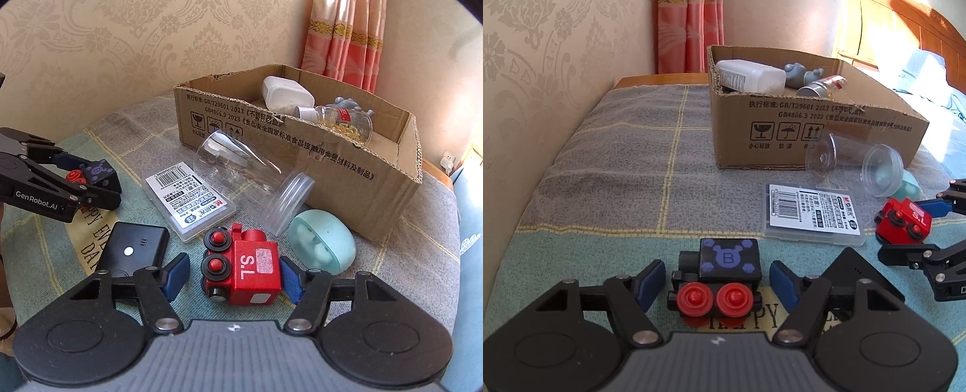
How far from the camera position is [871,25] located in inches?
37.08

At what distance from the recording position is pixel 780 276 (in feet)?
0.398

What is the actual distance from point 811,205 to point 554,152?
0.932 ft

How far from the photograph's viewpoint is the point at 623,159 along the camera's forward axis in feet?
0.753

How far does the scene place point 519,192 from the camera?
0.175m

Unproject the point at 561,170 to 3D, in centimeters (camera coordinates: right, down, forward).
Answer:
(-16.9, -2.9, 21.3)

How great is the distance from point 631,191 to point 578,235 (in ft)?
0.200

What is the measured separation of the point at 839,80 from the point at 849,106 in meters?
0.124

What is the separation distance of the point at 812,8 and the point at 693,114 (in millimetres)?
1345

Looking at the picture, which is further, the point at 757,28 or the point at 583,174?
the point at 757,28

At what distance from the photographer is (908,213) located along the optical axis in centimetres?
16.9

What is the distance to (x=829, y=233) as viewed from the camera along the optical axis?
17.4cm

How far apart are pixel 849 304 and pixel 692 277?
0.273ft

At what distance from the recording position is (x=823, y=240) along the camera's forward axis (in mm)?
175

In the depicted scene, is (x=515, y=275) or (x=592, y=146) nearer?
(x=515, y=275)

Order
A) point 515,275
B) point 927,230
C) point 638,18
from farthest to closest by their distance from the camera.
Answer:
point 638,18
point 927,230
point 515,275

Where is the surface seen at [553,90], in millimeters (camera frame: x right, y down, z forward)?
(-201, -128, 221)

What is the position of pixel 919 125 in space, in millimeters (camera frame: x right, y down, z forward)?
(218, -82, 203)

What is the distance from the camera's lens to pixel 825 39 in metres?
1.184

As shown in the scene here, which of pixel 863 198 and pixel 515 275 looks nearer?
pixel 515 275

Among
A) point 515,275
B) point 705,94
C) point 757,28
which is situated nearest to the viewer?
point 515,275

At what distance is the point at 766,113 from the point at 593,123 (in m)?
0.230

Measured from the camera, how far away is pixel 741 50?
0.361 m
